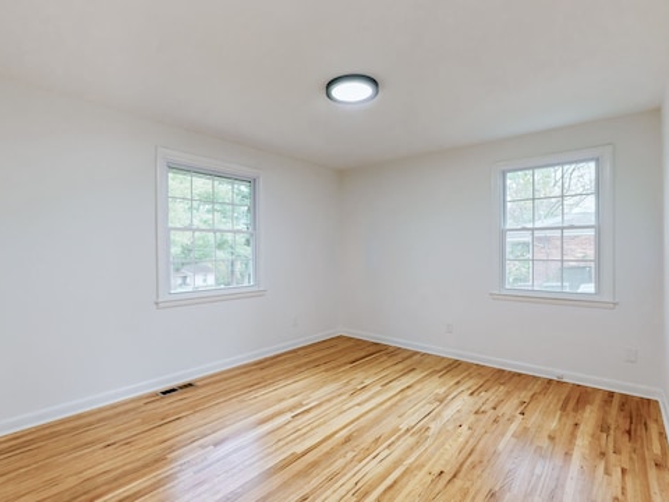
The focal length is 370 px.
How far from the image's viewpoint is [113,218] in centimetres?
308

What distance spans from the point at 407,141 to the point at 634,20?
2209 millimetres

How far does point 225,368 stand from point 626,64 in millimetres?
4153

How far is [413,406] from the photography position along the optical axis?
9.90 ft

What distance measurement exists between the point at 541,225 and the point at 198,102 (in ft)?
11.3

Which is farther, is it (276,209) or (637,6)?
(276,209)

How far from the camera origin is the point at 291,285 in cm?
475

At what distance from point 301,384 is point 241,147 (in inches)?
102

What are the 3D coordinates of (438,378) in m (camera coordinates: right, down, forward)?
(1.02, 1.25, 3.66)

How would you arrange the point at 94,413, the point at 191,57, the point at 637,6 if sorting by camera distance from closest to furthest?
the point at 637,6 → the point at 191,57 → the point at 94,413

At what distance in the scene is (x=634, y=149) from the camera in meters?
3.27

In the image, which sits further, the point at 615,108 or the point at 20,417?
the point at 615,108

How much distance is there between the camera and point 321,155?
4.61 metres

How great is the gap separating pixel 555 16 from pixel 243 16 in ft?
5.26

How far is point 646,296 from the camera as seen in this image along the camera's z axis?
3.24 metres

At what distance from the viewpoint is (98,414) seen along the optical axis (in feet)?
9.24

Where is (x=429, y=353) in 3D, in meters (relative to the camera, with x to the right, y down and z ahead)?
(1.15, 1.23, 4.49)

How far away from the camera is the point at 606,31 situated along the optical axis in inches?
81.1

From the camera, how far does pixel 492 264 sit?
159 inches

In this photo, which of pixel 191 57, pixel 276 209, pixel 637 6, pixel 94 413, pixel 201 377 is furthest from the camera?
pixel 276 209

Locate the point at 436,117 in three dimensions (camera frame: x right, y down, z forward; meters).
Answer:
(0.91, -1.18, 3.32)

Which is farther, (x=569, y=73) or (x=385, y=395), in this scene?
(x=385, y=395)

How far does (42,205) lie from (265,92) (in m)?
1.84
